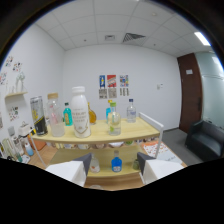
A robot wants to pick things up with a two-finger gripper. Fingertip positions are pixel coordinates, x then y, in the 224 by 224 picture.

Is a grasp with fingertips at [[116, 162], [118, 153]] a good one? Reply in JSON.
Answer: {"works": true}

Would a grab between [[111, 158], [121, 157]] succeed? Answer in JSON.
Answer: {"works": true}

